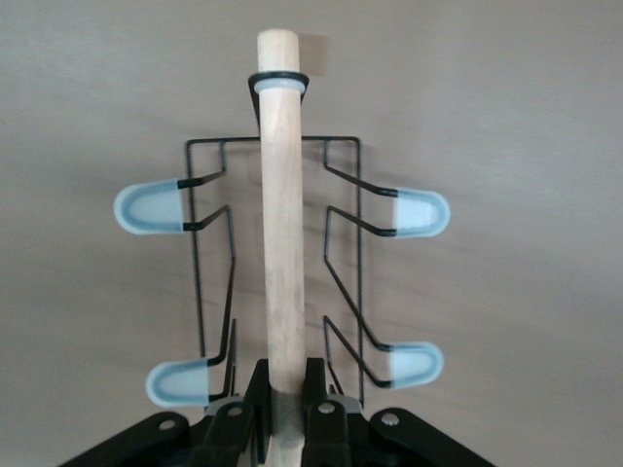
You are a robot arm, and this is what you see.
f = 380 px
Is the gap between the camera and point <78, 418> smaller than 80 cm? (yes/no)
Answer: yes
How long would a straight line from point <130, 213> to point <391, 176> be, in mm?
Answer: ~223 mm
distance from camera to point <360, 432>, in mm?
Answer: ~113 mm
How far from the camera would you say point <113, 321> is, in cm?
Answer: ~33.3 cm
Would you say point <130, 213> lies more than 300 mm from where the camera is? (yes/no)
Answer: no
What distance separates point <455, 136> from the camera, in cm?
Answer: ~30.3 cm
